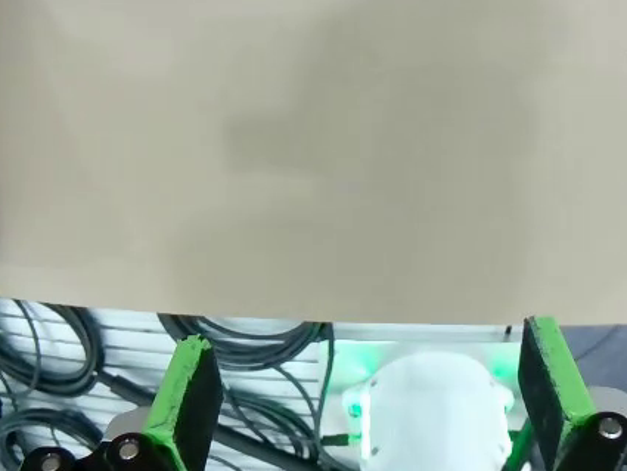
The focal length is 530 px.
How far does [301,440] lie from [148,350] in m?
0.21

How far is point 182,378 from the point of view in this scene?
119 millimetres

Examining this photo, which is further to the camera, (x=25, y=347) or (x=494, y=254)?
(x=25, y=347)

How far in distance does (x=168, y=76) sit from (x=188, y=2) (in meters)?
0.04

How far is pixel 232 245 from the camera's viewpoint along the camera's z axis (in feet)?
1.03

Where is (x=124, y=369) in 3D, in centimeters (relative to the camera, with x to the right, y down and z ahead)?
(-22.3, 15.7, 59.3)

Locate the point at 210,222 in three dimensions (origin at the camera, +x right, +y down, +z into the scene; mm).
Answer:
(-60, -7, 308)

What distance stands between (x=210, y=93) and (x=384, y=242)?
0.13 metres

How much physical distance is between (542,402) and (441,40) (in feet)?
0.62

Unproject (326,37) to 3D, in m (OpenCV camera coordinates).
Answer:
(0.005, -0.095, 0.248)

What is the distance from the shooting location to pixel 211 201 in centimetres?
30.1

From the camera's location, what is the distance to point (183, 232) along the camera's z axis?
313mm

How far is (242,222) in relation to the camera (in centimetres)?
30.6

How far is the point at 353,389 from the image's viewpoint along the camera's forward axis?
1.812 ft

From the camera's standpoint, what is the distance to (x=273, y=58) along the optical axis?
25.5 centimetres

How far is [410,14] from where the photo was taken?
9.37 inches

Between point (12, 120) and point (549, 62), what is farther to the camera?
point (12, 120)

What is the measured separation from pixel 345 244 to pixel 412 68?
10.8cm

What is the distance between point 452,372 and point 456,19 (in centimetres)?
37.3

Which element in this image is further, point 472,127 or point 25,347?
point 25,347

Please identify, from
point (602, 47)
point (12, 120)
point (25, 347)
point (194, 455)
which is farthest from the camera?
point (25, 347)

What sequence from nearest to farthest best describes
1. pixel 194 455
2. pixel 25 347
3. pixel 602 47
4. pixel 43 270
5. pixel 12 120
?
pixel 194 455 → pixel 602 47 → pixel 12 120 → pixel 43 270 → pixel 25 347

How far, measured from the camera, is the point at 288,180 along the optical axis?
29.0cm
